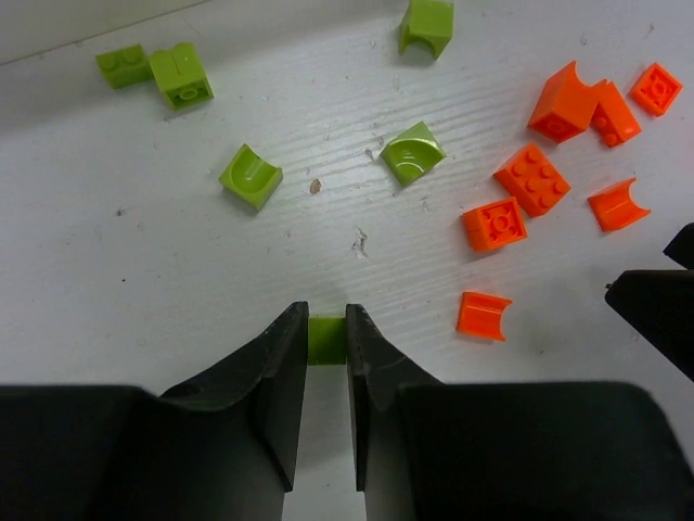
> For pixel (x=268, y=212) and pixel (x=163, y=467), whose distance to the camera is larger?
Pixel (x=268, y=212).
> How far from pixel (x=473, y=174) is pixel (x=163, y=467)?
About 15.4 centimeters.
> How far into the scene is pixel (x=349, y=203), counting from the camera?
About 16.0 centimeters.
> Compute the depth of pixel (x=473, y=174) in camera coordinates.
About 16.7 centimeters.
> please estimate depth for pixel (x=590, y=350)
About 17.1 centimeters.
> how far away is pixel (x=368, y=140) from the camera in this shot
About 16.2 centimeters.
> Find the real distance, not the image one, between pixel (x=165, y=295) and pixel (x=268, y=212).
About 4.7 centimeters.
